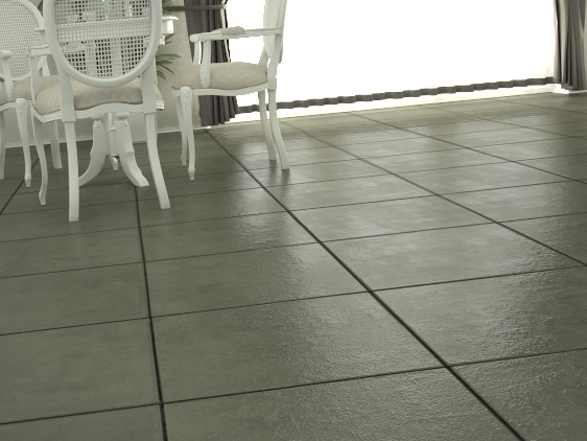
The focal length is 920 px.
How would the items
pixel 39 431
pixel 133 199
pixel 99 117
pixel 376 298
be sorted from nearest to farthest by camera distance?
pixel 39 431
pixel 376 298
pixel 133 199
pixel 99 117

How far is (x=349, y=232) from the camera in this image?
3.22m

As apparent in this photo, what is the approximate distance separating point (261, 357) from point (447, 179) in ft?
7.34

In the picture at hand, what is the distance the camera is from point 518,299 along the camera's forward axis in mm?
2360

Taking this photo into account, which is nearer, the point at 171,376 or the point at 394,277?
the point at 171,376

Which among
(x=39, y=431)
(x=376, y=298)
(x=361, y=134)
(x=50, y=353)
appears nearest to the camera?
(x=39, y=431)

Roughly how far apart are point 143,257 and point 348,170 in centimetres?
172

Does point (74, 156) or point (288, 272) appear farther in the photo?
point (74, 156)

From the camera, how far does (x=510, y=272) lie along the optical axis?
2.60 m

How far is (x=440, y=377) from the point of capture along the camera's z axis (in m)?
1.89

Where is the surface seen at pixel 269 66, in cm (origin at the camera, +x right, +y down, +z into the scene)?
(-12, -79, 468)

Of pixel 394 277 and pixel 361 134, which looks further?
pixel 361 134

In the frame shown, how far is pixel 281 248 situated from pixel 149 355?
101cm

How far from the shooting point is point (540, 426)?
165 centimetres

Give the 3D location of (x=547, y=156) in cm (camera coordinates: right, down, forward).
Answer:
(122, -31, 455)

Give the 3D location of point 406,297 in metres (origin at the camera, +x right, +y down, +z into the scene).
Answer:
(0.29, 0.19, 2.44)

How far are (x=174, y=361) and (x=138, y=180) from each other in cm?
259

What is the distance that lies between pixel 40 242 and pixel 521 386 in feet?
6.92

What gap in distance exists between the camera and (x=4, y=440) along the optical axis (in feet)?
5.66

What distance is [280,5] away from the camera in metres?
4.59

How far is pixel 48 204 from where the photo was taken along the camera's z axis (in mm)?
4247

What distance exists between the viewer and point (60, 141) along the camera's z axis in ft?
22.9

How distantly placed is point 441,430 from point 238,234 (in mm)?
1737
